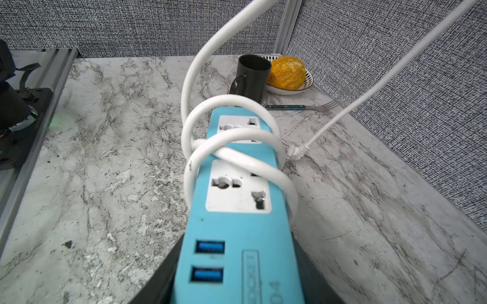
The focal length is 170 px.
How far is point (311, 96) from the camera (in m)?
0.549
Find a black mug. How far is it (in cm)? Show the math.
Location: (252, 76)
Endpoints: (237, 73), (266, 81)
Size in the image = sqrt((266 - 237)^2 + (81 - 73)^2) = 30 px
True size ≈ 7.7 cm
Depth = focal length * true size / size in the image = 170 * 7.7 / 30 = 43.6 cm
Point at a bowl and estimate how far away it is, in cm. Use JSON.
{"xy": [308, 82], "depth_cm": 53.6}
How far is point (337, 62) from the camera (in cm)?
57.1
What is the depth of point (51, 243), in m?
0.215
